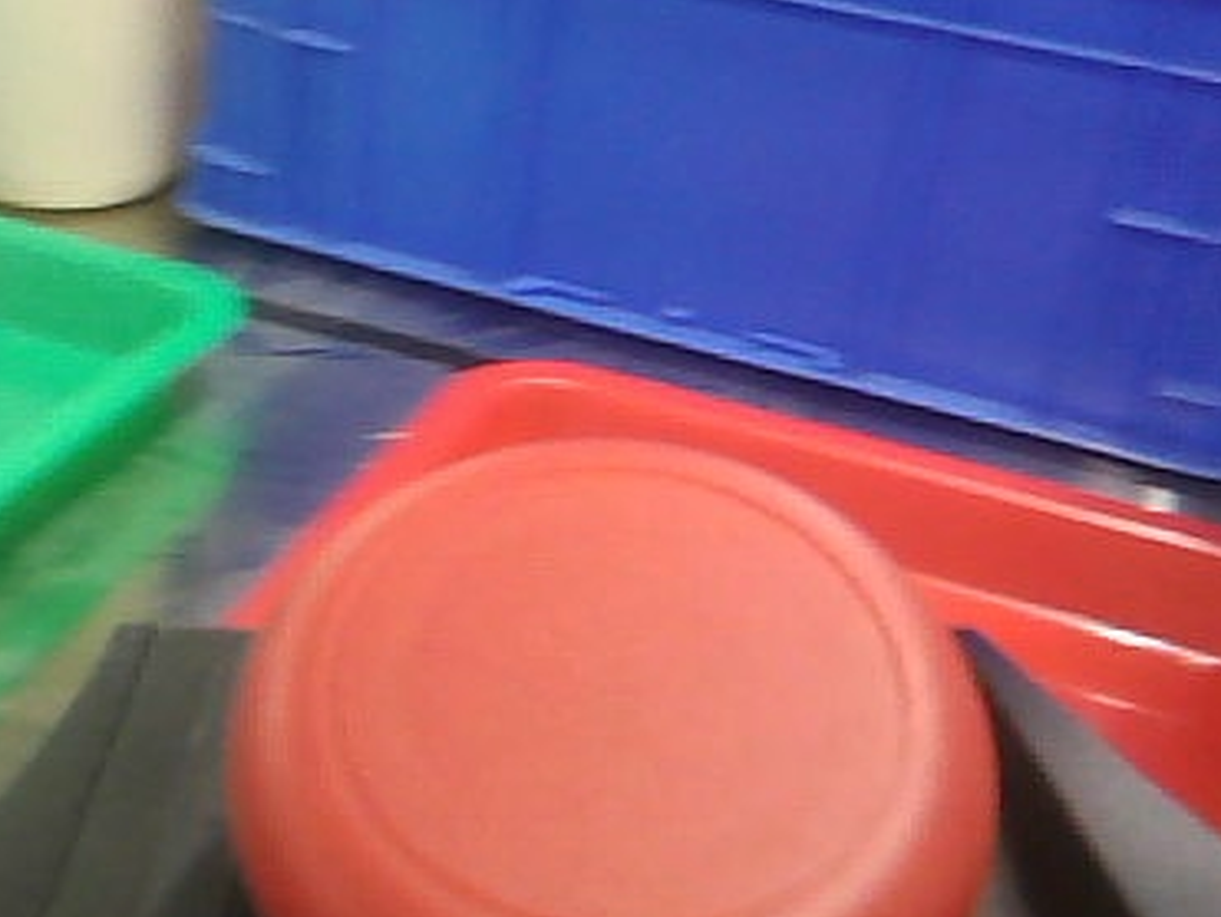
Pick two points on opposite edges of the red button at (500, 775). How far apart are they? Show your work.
Real size ≈ 3.8 cm
Opposite edges: (232, 775), (991, 775)
Size in pixels = 991 − 232 = 759 px
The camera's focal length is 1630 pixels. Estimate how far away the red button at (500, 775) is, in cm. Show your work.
Distance = focal length × real size ÷ size in pixels = 1630 × 3.8 ÷ 759 = 8.2 cm
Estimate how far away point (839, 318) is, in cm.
56.9
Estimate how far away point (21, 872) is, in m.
0.084
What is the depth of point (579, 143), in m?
0.577
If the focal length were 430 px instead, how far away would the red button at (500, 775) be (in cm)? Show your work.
Distance = focal length × real size ÷ size in pixels = 430 × 3.8 ÷ 759 = 2.2 cm
